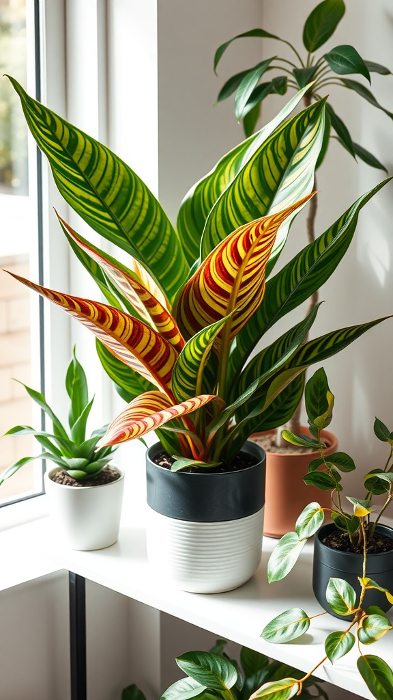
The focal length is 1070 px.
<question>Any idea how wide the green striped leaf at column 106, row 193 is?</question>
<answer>8.6cm</answer>
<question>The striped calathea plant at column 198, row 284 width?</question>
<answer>40.0cm</answer>
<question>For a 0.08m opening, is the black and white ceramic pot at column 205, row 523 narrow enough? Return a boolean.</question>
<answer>false</answer>
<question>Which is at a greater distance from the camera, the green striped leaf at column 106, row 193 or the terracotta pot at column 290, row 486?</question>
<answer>the terracotta pot</answer>
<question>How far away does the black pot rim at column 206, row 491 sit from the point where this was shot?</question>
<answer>133.8cm</answer>
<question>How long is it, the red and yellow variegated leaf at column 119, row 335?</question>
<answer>23.0cm</answer>
